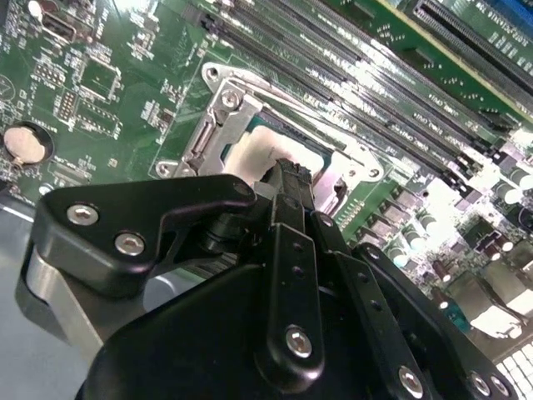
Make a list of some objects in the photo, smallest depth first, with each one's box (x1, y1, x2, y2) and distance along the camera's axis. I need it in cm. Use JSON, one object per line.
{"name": "black ram slot", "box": [415, 1, 533, 95], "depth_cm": 12.9}
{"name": "green computer motherboard", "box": [0, 0, 533, 294], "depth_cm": 15.7}
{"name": "green circuit board", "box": [0, 0, 531, 240], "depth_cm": 15.7}
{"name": "silver cylindrical capacitor", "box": [510, 168, 533, 191], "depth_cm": 16.4}
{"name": "silver cylindrical capacitor", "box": [496, 182, 523, 205], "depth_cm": 16.7}
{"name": "silver cylindrical capacitor", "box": [419, 214, 441, 236], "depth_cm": 17.7}
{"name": "silver cylindrical capacitor", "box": [495, 234, 514, 252], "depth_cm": 17.8}
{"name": "silver cylindrical capacitor", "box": [484, 244, 501, 261], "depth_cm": 18.1}
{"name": "silver cylindrical capacitor", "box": [403, 228, 426, 252], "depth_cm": 18.2}
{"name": "silver cylindrical capacitor", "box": [387, 246, 409, 268], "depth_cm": 18.8}
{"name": "silver cylindrical capacitor", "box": [431, 260, 451, 282], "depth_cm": 19.5}
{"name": "silver cylindrical capacitor", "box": [431, 287, 449, 310], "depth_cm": 20.3}

